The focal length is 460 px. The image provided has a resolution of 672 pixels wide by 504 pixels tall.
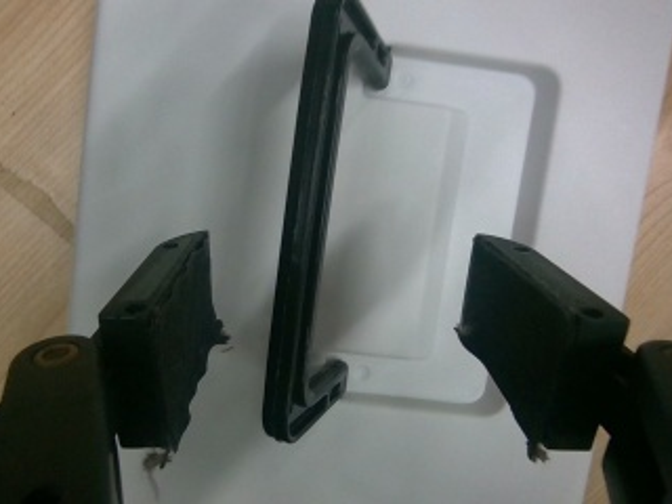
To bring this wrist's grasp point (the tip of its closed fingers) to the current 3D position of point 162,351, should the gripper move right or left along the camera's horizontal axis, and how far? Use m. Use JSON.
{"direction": "left", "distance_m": 0.028}

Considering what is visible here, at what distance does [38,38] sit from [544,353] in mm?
185

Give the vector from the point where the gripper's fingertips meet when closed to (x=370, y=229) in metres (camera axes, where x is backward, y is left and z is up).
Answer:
(-0.035, -0.011, 0.015)

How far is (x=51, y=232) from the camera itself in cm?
16.0

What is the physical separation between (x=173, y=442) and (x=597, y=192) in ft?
0.472

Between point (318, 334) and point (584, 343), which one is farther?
point (318, 334)

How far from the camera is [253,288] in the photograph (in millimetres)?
151

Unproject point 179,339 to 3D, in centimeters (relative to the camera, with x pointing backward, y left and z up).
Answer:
(-8.0, 2.8, -1.6)

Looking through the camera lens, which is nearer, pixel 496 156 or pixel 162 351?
pixel 162 351

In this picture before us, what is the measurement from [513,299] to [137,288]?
0.069 meters

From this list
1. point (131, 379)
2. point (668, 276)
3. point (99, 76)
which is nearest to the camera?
point (131, 379)

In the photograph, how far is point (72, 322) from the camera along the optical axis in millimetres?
144

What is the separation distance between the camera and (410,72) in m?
0.146

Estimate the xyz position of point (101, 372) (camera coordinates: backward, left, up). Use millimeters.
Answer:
(-65, 35, -18)

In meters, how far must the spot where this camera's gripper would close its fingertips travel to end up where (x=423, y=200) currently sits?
0.051

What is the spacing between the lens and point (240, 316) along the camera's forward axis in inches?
5.93

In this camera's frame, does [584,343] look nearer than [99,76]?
Yes

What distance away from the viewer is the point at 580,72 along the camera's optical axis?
5.87 inches

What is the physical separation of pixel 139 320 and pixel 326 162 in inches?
2.04

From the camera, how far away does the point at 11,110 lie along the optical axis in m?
0.155

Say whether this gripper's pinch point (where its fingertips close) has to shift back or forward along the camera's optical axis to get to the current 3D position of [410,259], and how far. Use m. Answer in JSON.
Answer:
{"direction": "forward", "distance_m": 0.037}

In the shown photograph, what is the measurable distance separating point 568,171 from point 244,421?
13.4 cm

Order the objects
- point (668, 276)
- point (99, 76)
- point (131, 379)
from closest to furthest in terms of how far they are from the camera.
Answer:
1. point (131, 379)
2. point (99, 76)
3. point (668, 276)

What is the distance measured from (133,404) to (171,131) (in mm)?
99

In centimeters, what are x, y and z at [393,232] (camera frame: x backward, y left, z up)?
(-14.9, -1.8, 0.6)

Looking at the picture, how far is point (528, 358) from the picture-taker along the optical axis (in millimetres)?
84

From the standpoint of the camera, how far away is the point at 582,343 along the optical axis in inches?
2.90
